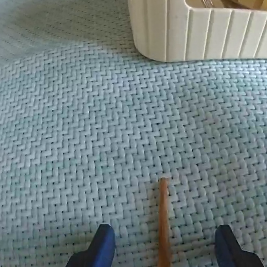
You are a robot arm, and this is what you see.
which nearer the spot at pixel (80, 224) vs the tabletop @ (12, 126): The spot at pixel (80, 224)
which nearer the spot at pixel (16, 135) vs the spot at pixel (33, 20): The spot at pixel (16, 135)
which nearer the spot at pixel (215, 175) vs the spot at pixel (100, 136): The spot at pixel (215, 175)
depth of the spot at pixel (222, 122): 153 mm
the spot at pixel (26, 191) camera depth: 142 mm
